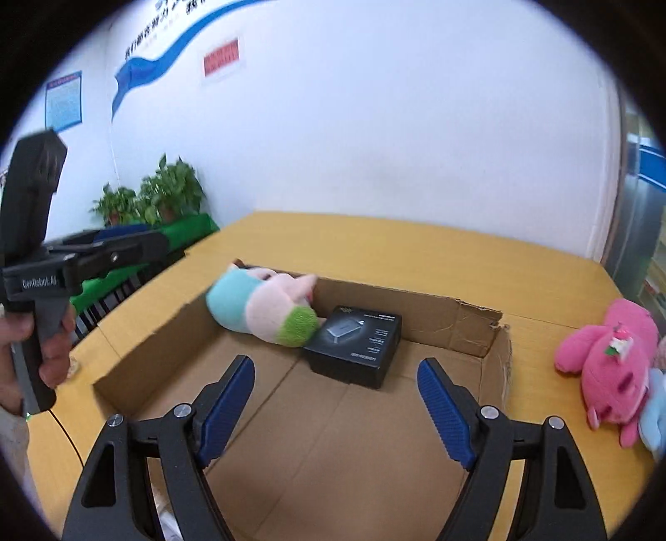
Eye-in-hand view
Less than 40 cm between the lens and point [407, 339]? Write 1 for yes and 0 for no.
1

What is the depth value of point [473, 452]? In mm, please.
approx. 62 mm

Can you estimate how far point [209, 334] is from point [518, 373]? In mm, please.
approx. 477 mm

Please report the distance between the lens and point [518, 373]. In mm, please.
approx. 262 mm

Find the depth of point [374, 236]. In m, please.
approx. 0.659 m

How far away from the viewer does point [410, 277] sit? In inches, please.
approx. 18.9 in

